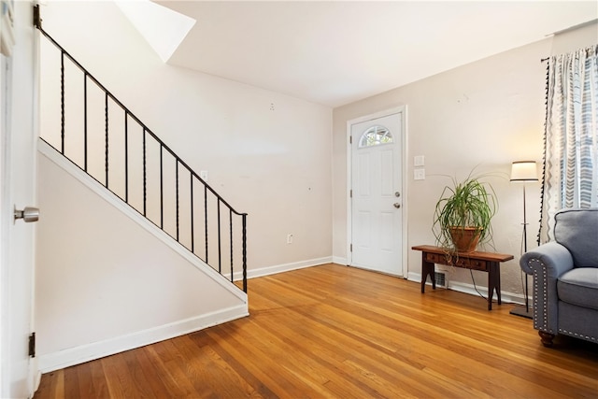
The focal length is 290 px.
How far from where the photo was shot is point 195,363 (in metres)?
1.78

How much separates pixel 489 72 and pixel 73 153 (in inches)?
160

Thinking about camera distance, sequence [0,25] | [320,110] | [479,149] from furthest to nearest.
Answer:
[320,110]
[479,149]
[0,25]

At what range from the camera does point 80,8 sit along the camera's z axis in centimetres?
262

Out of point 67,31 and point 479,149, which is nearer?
point 67,31

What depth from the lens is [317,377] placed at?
1609 millimetres

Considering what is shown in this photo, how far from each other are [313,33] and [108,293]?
8.37ft

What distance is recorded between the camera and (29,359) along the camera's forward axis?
1454mm

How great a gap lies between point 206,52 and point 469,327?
11.1 feet

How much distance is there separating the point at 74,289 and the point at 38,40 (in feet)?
4.79

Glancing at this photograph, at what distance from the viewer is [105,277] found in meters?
1.86

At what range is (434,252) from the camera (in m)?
2.98

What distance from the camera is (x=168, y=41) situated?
111 inches

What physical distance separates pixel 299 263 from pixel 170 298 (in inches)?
90.5

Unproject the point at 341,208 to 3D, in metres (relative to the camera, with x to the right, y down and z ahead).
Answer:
(0.66, 0.15, 4.51)

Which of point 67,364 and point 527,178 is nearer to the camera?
point 67,364

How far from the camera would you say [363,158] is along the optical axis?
4137 millimetres

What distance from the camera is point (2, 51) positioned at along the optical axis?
806 millimetres

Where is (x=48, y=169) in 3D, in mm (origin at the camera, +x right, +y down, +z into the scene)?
(-1455, -173, 1685)

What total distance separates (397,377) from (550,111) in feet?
8.52

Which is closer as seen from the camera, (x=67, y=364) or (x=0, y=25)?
(x=0, y=25)

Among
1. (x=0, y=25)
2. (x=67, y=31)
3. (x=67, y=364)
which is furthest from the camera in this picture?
(x=67, y=31)

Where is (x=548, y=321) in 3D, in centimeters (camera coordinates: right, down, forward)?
(166, 81, 193)
